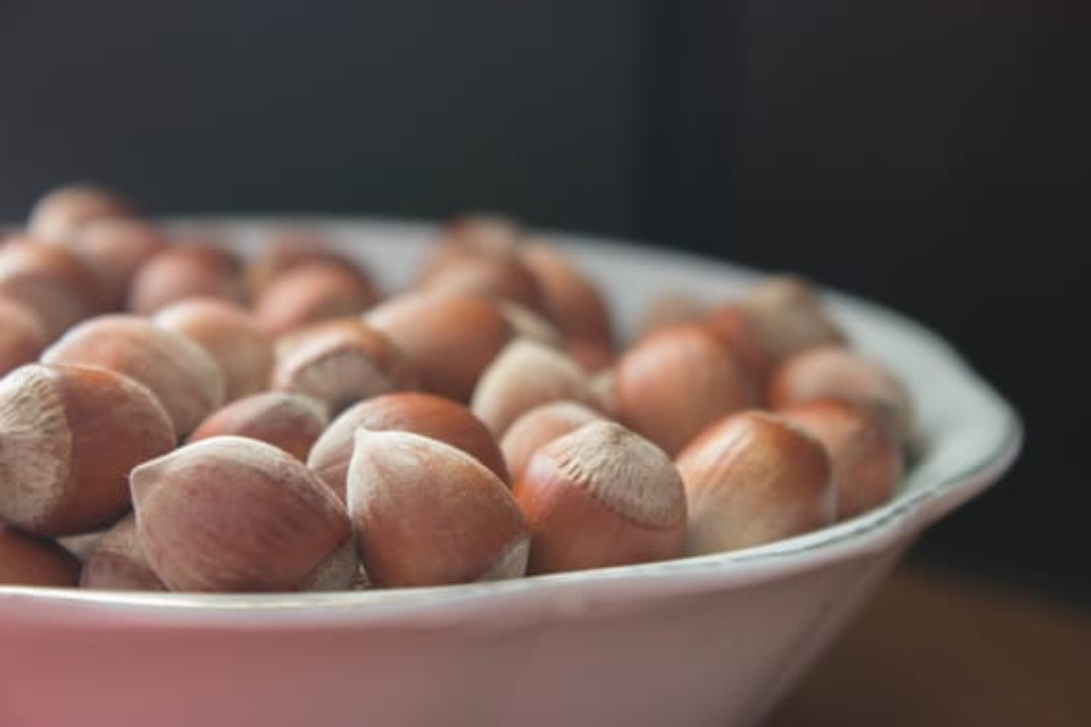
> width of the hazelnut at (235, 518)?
Around 1.5cm, I'd say.
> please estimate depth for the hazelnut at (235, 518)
20.7cm from the camera.
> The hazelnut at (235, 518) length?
I'd say 2.1cm.
